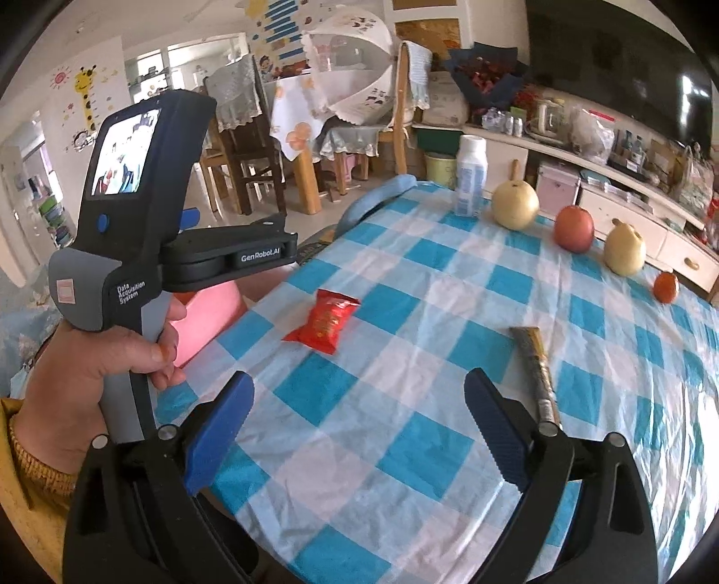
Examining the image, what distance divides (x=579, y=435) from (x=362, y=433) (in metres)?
0.19

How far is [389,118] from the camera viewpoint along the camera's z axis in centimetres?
118.5

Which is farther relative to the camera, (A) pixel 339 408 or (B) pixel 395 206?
(B) pixel 395 206

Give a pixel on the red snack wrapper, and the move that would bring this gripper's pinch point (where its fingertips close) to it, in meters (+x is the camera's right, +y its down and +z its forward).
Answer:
[325,321], offset (-0.035, -0.014, 0.124)

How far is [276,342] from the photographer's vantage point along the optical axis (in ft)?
0.88

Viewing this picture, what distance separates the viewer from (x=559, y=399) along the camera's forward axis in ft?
0.62

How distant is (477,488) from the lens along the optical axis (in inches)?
5.95

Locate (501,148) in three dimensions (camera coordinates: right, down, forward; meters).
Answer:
(0.672, -0.721, 1.072)

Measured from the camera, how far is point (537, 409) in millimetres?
186

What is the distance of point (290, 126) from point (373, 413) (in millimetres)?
1325

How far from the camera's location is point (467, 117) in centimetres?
117.1

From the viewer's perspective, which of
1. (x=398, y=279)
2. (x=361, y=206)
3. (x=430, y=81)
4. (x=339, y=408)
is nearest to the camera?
(x=339, y=408)

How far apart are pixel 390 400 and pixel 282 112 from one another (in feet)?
4.29

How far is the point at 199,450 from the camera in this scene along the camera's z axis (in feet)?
0.21

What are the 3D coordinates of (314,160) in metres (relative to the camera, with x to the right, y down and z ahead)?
(-0.279, -0.802, 1.463)

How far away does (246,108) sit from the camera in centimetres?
97.3

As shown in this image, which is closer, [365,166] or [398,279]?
[398,279]

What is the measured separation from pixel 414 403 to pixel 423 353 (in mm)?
51
